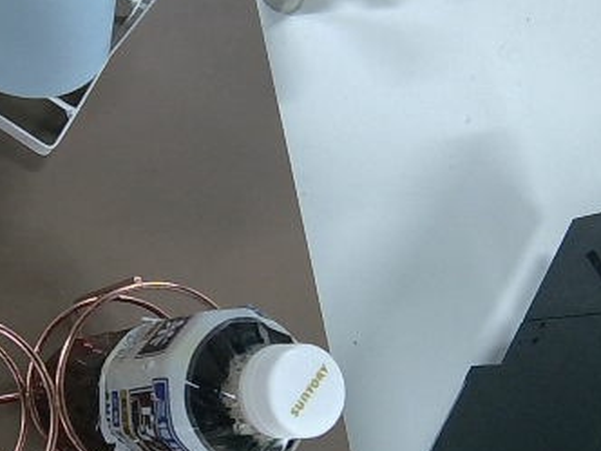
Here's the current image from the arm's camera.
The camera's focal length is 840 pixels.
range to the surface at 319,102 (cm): 67.8
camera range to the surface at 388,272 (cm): 68.3
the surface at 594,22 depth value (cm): 85.1
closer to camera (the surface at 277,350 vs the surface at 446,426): surface at 277,350
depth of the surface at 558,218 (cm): 78.6
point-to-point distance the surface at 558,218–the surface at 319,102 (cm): 25.4
